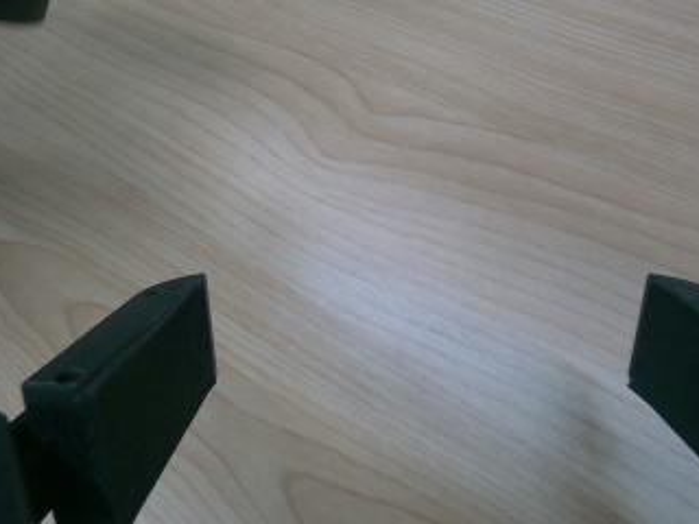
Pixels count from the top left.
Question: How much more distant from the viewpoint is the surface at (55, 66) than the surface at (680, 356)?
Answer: 155 mm

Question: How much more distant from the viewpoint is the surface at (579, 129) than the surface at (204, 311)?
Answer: 63 mm

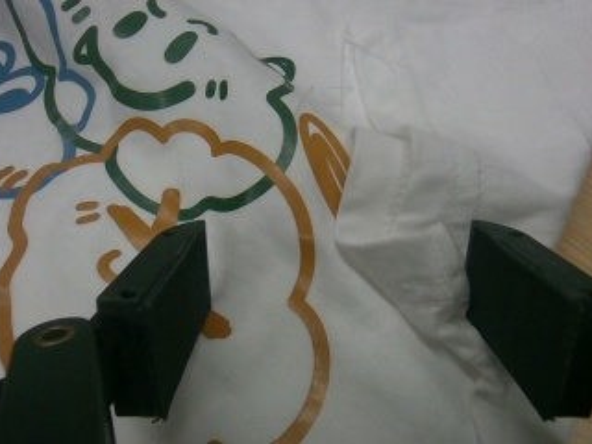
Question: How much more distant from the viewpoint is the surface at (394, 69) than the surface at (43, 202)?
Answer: 31 mm

